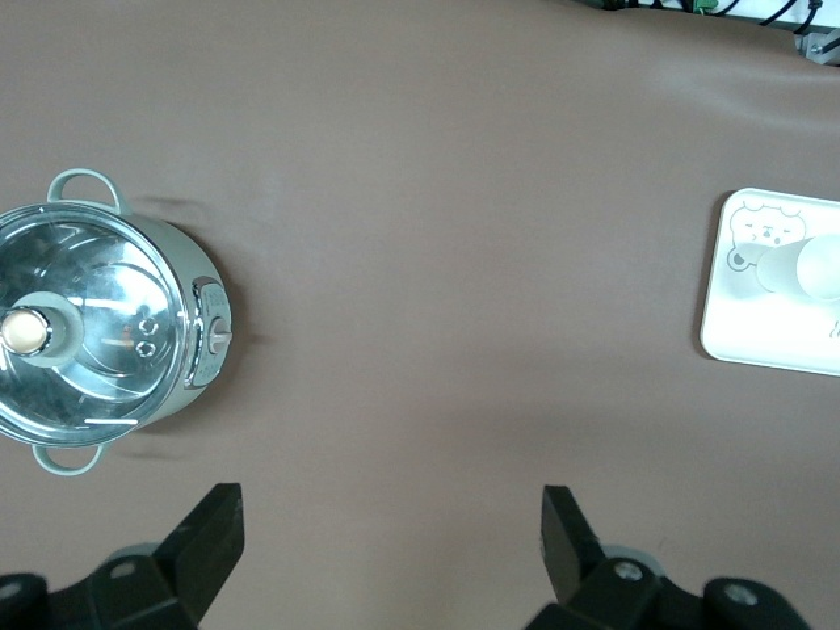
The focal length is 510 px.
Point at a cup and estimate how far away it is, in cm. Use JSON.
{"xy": [803, 268], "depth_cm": 56.8}
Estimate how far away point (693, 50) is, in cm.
63.4
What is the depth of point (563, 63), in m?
0.629
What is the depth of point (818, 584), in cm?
68.7
